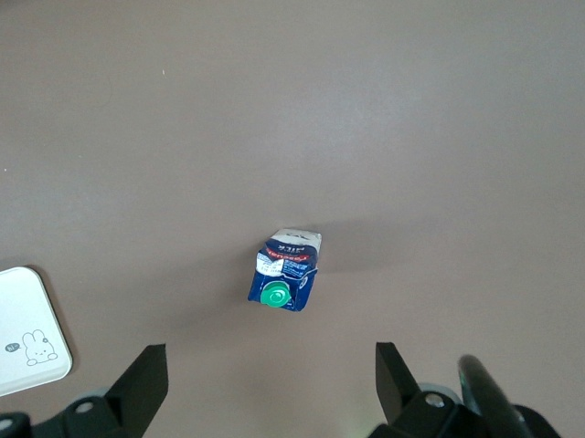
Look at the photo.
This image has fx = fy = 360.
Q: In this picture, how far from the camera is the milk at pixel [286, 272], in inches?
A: Around 16 in.
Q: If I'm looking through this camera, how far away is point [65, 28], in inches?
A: The depth is 23 in.
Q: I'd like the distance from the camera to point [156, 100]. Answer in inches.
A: It's roughly 23 in from the lens.
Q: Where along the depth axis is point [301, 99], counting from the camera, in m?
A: 0.58 m from the camera.
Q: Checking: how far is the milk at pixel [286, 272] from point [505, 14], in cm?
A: About 54 cm.
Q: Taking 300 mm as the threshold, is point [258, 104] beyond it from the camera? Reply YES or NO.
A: YES
